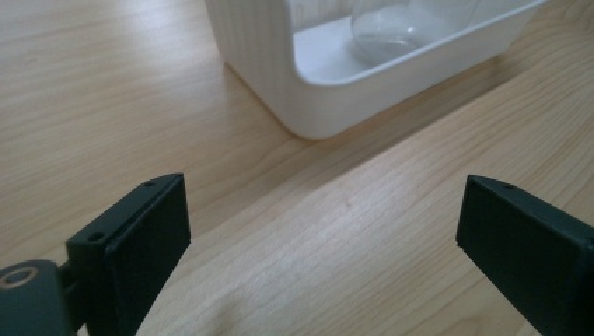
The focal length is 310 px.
Judging by eye, the spot at column 112, row 132 is 19 cm from the camera.
Behind the spot at column 318, row 100, at a greater camera distance, sits the spot at column 264, row 150, by 4 cm.
The spot at column 208, row 53 is more remote from the camera than the spot at column 370, row 157 by 6 cm.
In the real scene, the spot at column 70, row 209 and the spot at column 34, row 90 are separated by 11 cm, point to point.
